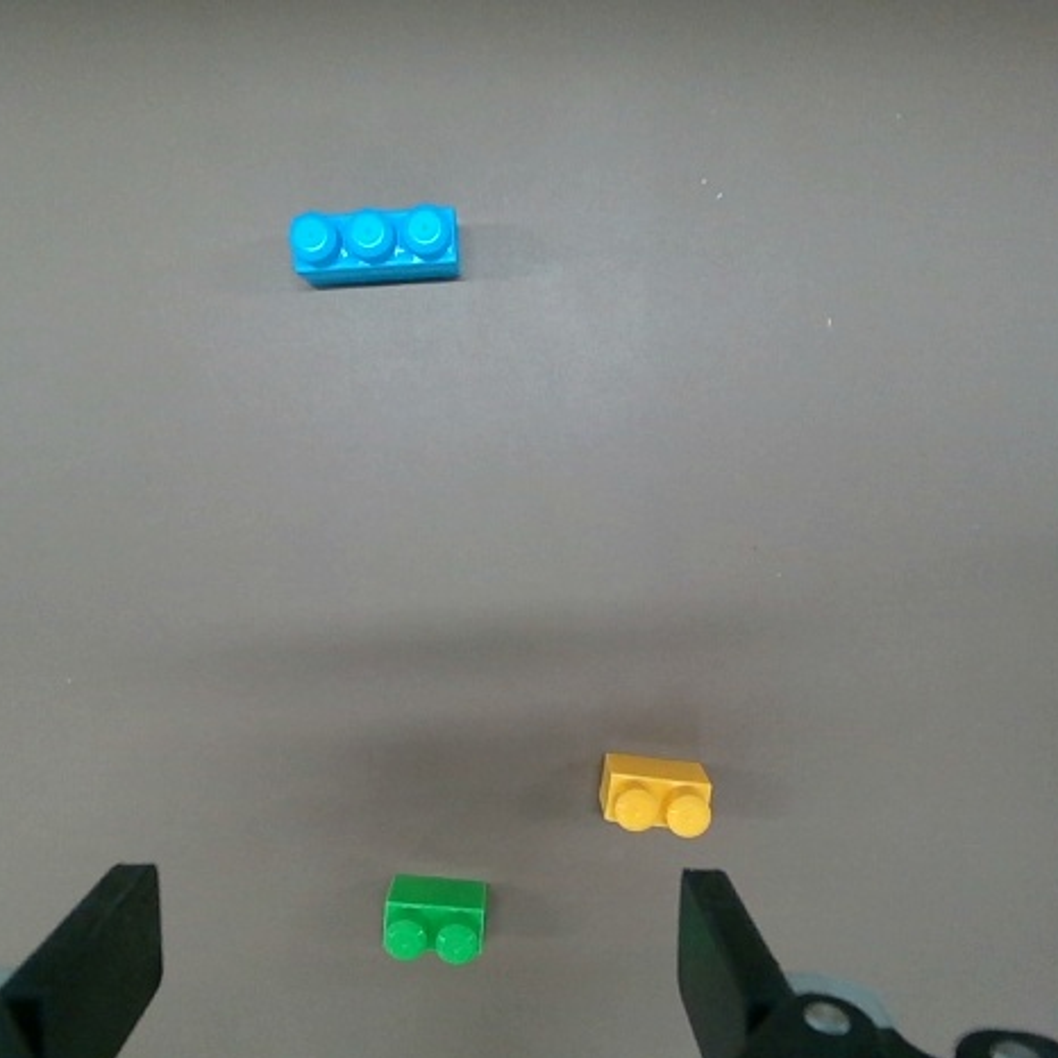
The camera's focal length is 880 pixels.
Quick one: is the green two-stud brick at x=434, y=913 under 0.77in wide?
[A] No [B] Yes
=> A
What distance separates the blue three-stud brick at x=373, y=244 from the yellow block at x=645, y=793?
[A] 14in [B] 6in
=> A
